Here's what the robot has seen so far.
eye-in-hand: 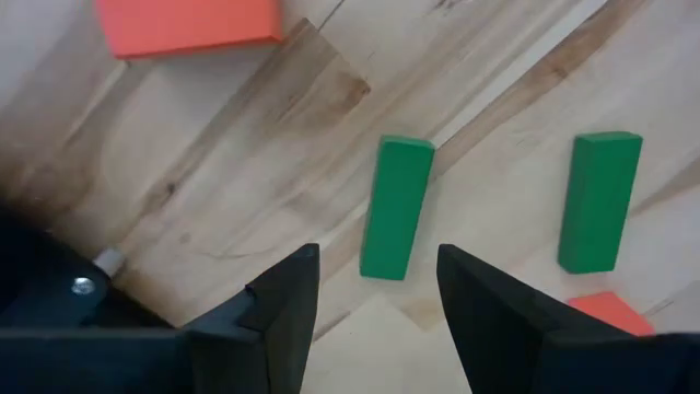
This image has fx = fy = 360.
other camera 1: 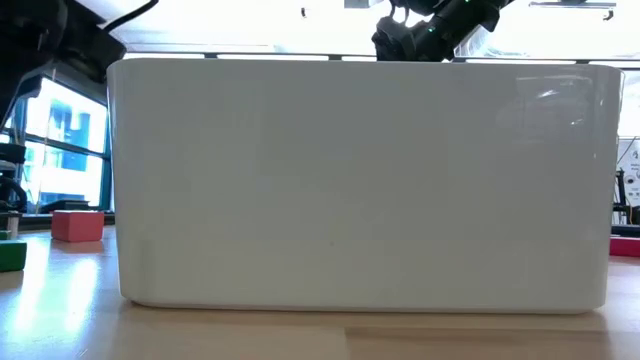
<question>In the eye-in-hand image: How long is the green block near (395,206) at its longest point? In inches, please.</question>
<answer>approximately 3.1in</answer>
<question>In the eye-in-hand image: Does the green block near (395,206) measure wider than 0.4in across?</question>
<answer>yes</answer>
